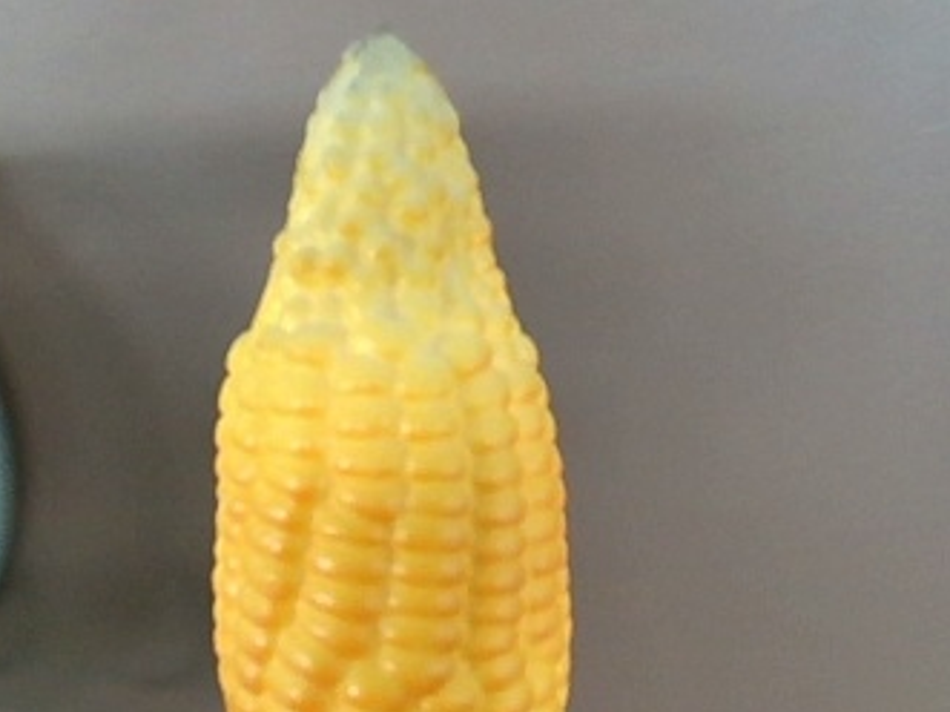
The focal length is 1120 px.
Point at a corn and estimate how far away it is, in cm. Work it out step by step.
Position in the image: (394, 555)
Edge pixels: (216, 544), (563, 544)
Span in the image = 563 − 216 = 347 px
Actual span ≈ 3.9 cm
Distance = focal length × actual span ÷ span in the image = 1120 × 3.9 ÷ 347 = 12.6 cm
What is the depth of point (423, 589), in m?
0.116
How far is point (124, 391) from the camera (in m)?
0.469
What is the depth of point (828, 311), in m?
0.395
